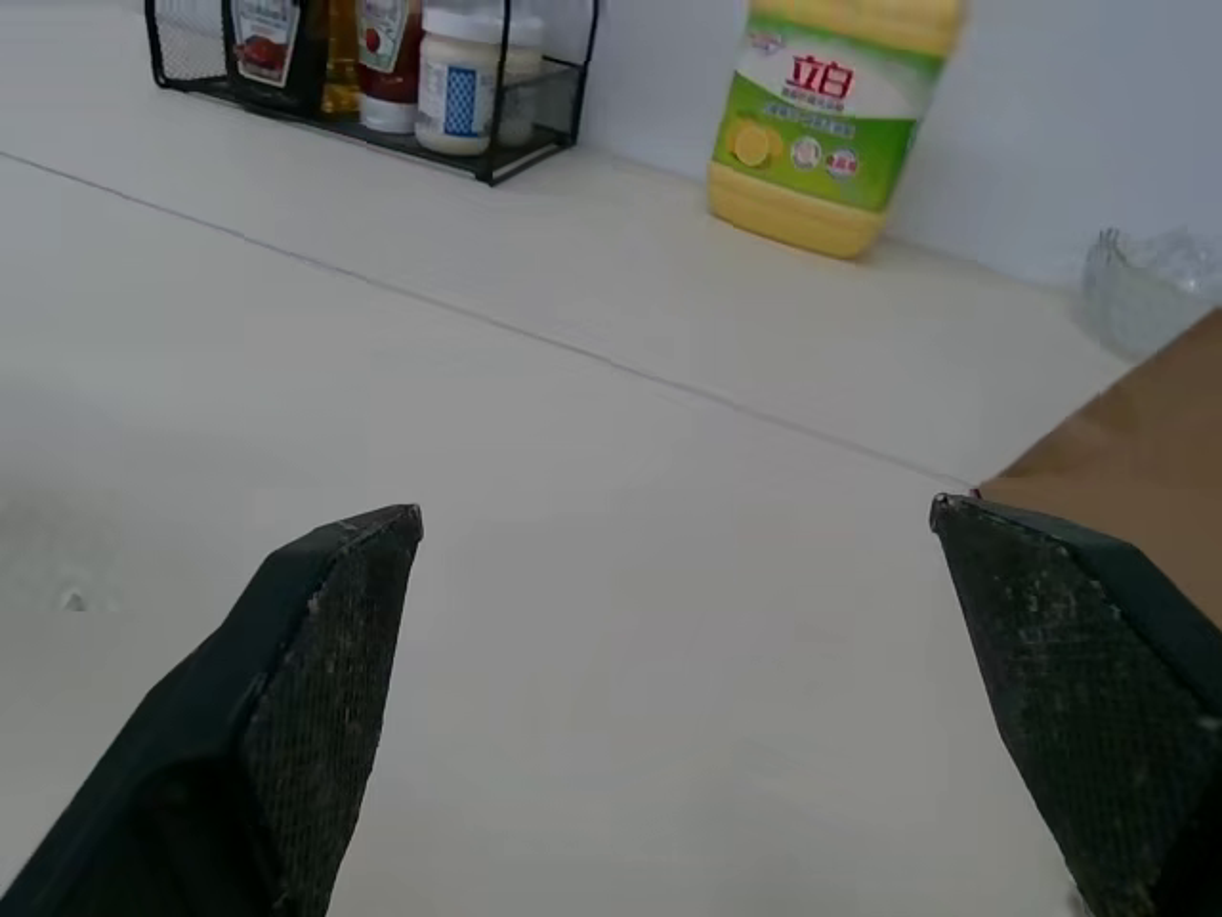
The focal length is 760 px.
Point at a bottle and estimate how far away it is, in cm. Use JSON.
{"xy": [833, 77], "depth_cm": 51.3}
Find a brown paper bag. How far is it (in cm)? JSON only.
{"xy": [1131, 469], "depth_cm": 25.5}
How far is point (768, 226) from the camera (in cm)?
58.0
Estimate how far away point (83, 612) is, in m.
0.186
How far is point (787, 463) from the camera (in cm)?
31.5
